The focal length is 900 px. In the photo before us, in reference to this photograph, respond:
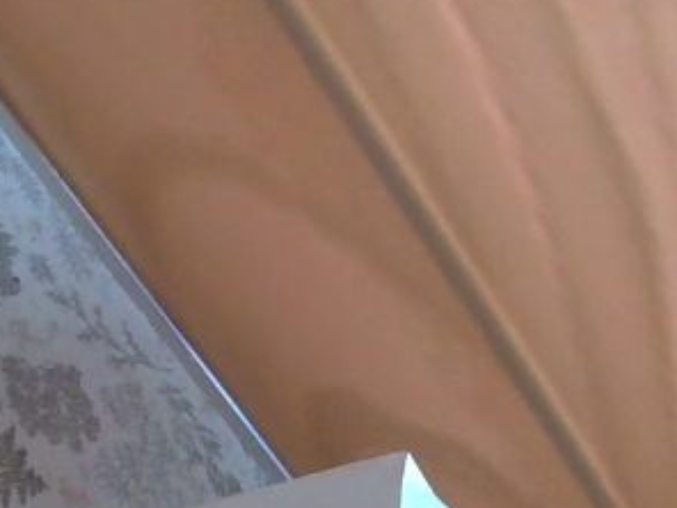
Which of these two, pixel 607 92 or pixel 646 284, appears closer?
pixel 607 92

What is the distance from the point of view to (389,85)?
0.527m

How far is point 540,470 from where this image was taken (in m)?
0.653

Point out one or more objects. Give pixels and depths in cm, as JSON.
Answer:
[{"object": "wooden wall", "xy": [502, 74], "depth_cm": 51.4}]

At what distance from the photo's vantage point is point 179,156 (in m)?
0.572

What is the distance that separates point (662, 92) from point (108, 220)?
349mm

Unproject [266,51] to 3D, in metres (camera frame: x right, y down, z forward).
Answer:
(-0.043, -0.119, 0.527)

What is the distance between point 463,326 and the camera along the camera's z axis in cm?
60.3

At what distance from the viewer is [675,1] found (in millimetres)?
481

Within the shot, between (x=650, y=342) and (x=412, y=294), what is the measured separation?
0.147m

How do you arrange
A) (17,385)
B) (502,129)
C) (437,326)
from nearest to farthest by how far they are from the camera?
(17,385) < (502,129) < (437,326)

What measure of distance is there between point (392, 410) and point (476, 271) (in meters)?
0.131

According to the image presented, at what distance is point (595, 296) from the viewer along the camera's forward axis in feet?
1.888

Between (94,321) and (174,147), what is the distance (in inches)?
4.86

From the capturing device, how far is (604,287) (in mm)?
571

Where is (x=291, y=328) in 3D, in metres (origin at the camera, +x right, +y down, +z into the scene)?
(-0.034, 0.052, 0.626)

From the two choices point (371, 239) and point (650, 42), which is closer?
point (650, 42)

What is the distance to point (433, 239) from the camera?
573 mm
